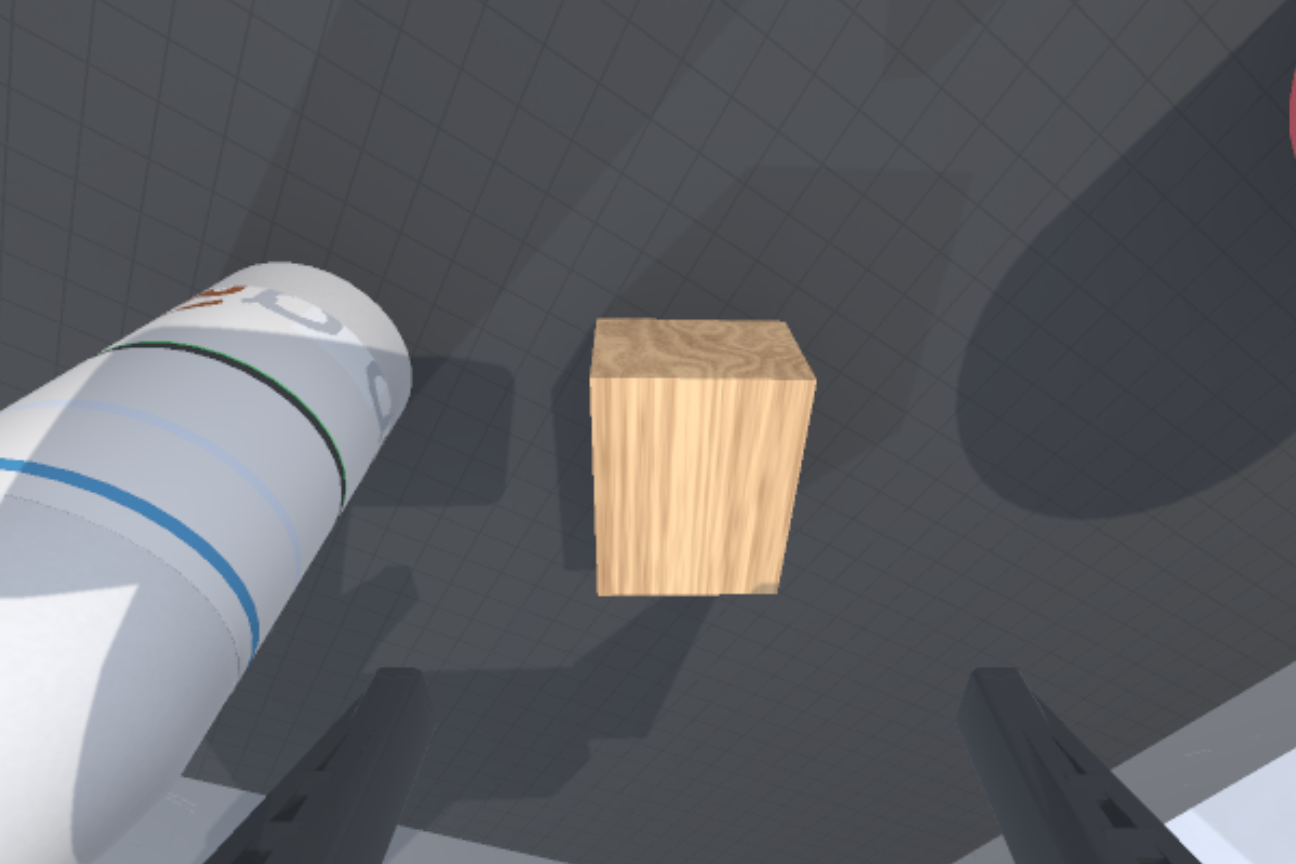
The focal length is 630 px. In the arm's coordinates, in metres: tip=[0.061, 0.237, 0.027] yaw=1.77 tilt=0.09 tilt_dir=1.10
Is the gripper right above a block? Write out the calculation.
Block: pixel (696, 454)
Going straight down, the gripper lands at: (674, 497)
Offset right in the image ≈ 0.004 m
Offset up in the image ≈ 0.010 m
Image right, in the arm's axes = (cos(yaw), sin(yaw)) = (cos(1.77), sin(1.77)) = (-0.198, 0.980)
Image up, in the arm's axes = (-sin(yaw), cos(yaw)) = (-0.980, -0.198)
Move = offset right · image right + offset up · image up = 0.004 · (-0.198, 0.980) + 0.010 · (-0.980, -0.198) = (-0.011, 0.002) m
Goal = tip + move = (0.061, 0.237) + (-0.011, 0.002) = (0.050, 0.239) m
Distance to move = √((-0.011)² + 0.002²) = 0.011 m
Lined up (within 0.02 m)? 0.011 < 0.02, so yes
